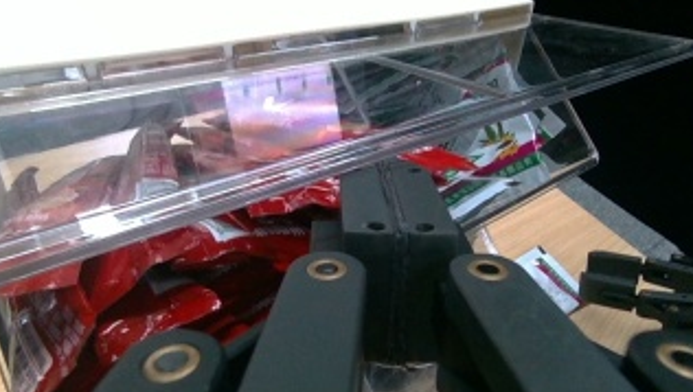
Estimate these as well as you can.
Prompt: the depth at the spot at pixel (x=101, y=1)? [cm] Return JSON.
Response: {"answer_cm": 16.3}

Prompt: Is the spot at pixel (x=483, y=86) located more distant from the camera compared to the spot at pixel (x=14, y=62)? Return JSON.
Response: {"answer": true}

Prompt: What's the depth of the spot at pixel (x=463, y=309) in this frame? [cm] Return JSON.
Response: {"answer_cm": 7.1}

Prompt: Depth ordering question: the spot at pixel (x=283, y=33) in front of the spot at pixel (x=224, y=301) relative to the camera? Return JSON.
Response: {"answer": false}

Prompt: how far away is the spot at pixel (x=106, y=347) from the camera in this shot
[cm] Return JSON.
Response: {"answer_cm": 10.2}

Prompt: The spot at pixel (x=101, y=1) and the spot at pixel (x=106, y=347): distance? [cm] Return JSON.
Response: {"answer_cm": 12.1}

